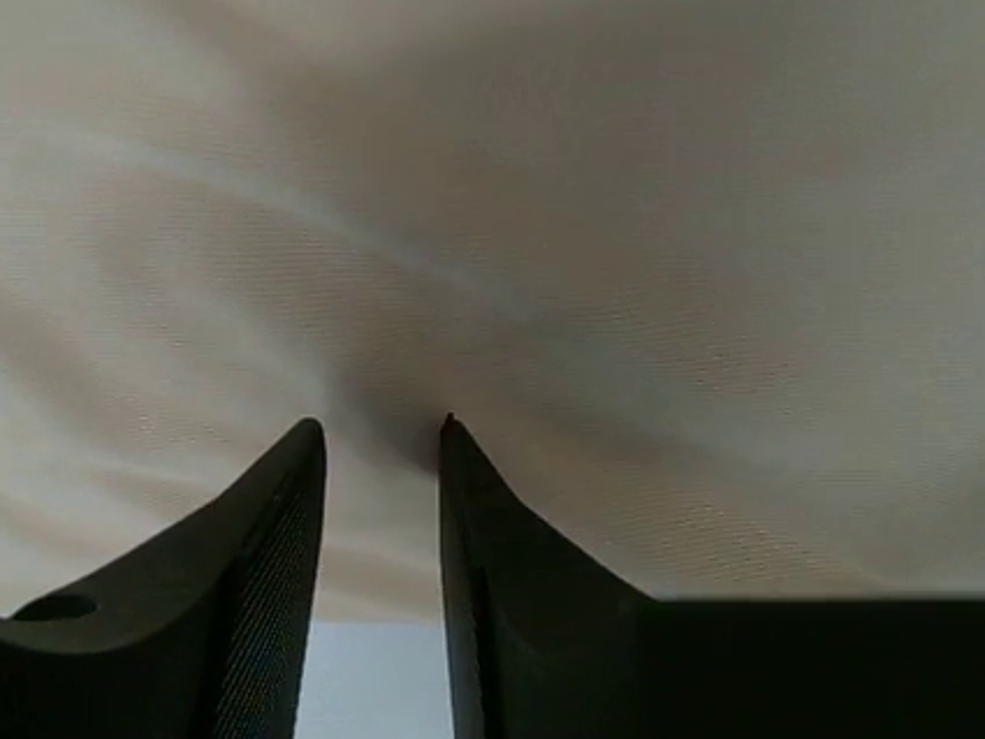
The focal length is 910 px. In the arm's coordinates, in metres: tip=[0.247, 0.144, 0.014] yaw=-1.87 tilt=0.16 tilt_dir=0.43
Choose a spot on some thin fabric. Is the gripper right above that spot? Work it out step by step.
Thin fabric: at (673, 123)
Where the gripper would land: (383, 415)
Error right in the picture ≈ 0.036 m
Error up in the picture ≈ 0.058 m
Picture right, in the arm's axes = (cos(yaw), sin(yaw)) = (cos(-1.87), sin(-1.87)) = (-0.295, -0.956)
Picture up, in the arm's axes = (-sin(yaw), cos(yaw)) = (0.956, -0.295)
Move = error right × picture right + error up × picture up = 0.036 × (-0.295, -0.956) + 0.058 × (0.956, -0.295) = (0.045, -0.052) m
New position = tip + move = (0.247, 0.144) + (0.045, -0.052) = (0.292, 0.092) m
Distance to move = √(0.045² + (-0.052)²) = 0.069 m
Lined up (within 0.02 m)? 0.069 ≥ 0.02, so no
